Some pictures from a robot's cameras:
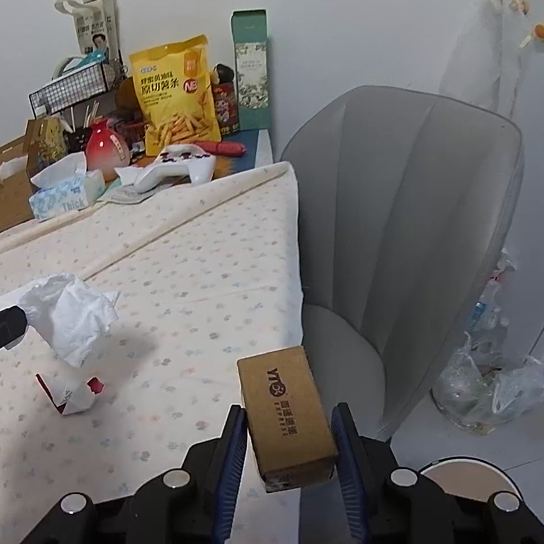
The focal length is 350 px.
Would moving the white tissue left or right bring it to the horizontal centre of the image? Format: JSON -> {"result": "right"}
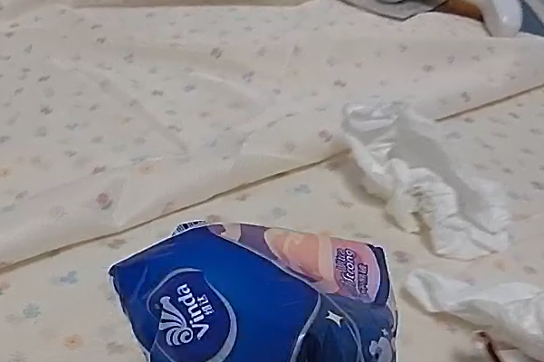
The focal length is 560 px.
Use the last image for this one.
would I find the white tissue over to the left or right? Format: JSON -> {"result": "right"}
